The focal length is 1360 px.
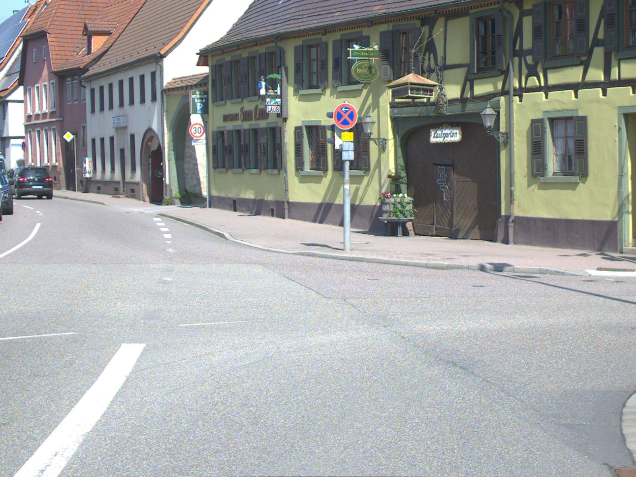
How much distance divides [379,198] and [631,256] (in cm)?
1082

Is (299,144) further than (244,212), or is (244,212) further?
(244,212)

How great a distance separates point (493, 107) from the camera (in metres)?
34.8

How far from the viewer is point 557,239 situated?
32.9m

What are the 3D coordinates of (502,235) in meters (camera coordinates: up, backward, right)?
(0.09, -35.31, 4.79)

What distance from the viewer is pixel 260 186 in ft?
156

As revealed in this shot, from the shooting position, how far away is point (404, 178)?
38.5 m

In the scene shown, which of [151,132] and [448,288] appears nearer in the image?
[448,288]

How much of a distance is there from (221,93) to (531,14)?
21.2m

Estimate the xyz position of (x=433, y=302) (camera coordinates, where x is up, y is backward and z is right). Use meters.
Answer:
(-0.94, -20.24, 1.71)

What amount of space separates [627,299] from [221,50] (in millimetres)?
33639

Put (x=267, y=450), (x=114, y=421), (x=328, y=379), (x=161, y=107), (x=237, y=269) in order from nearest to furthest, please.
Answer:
(x=267, y=450) → (x=114, y=421) → (x=328, y=379) → (x=237, y=269) → (x=161, y=107)

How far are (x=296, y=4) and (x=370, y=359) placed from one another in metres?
33.8

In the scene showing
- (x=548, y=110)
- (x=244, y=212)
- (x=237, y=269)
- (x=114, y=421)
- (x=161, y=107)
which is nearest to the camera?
(x=114, y=421)

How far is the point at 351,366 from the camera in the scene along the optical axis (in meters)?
12.8

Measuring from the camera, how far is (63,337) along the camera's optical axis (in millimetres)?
15028

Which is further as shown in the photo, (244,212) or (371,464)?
(244,212)

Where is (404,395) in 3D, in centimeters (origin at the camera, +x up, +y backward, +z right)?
(-126, -1095, 70)

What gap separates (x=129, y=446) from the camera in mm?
8794

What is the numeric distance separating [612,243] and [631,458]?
23314mm

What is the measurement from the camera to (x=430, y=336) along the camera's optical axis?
15539 mm

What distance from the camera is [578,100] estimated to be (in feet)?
104

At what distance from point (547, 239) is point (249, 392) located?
23.0 metres
